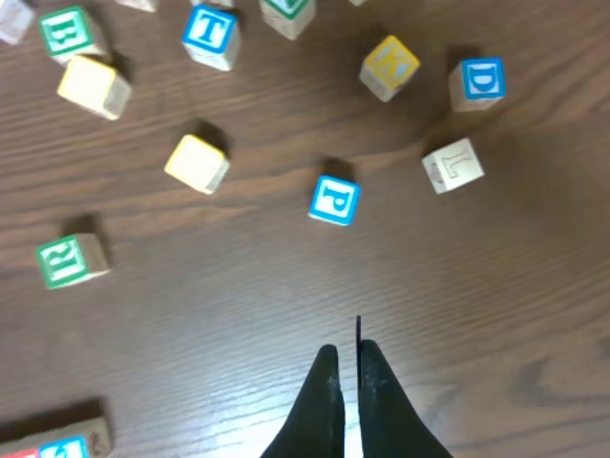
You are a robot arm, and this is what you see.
Q: I want to know how far the point at (122, 99) is from the camera.
A: 0.323 m
Q: What distance separates the point at (303, 330) from the camera?
A: 0.323 m
Q: Please tell me the depth of the point at (55, 433) as seen from the camera.
A: 0.315 m
Q: Can you measure the point at (524, 215) to the point at (122, 99)?
A: 0.330 m
Q: Depth to the point at (421, 388), please.
A: 0.321 m
